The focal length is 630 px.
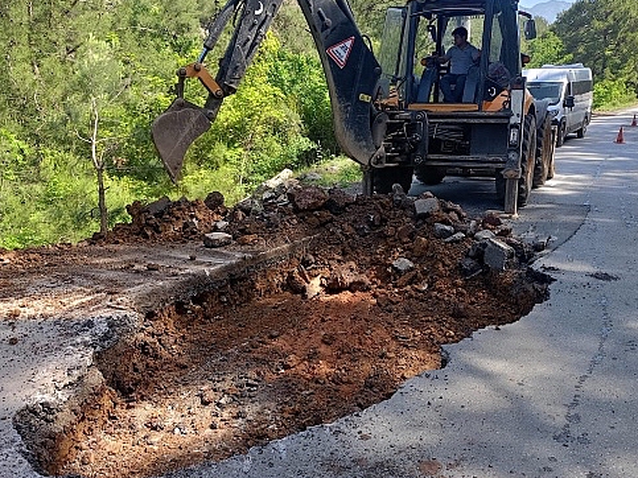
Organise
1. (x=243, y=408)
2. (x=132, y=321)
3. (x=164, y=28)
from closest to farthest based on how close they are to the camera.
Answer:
(x=243, y=408) < (x=132, y=321) < (x=164, y=28)

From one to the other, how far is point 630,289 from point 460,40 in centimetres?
485

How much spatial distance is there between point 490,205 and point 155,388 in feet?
22.2

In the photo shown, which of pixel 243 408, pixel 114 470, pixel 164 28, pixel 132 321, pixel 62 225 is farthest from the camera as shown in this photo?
pixel 164 28

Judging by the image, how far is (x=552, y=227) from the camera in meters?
8.43

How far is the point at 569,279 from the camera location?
627 cm

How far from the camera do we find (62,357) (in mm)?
4357

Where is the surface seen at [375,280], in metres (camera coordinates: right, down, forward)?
(0.60, 0.44, 6.69)

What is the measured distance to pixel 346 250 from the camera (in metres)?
7.16

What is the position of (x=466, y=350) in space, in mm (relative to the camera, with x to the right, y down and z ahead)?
(1120, 845, 4759)

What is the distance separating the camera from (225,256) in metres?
6.55

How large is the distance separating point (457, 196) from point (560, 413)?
7.15 m

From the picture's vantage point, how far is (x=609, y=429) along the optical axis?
367 centimetres

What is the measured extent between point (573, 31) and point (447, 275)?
5086cm

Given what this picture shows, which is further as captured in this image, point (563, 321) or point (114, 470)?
point (563, 321)

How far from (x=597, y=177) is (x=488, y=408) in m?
10.1

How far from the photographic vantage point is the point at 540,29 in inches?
2287

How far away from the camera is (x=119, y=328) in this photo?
490 cm

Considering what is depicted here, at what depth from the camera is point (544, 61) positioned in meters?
45.5

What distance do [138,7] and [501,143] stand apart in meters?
23.9

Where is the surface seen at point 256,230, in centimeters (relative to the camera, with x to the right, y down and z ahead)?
(-72, -10, 734)

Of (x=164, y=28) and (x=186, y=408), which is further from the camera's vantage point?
(x=164, y=28)

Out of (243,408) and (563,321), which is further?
(563,321)
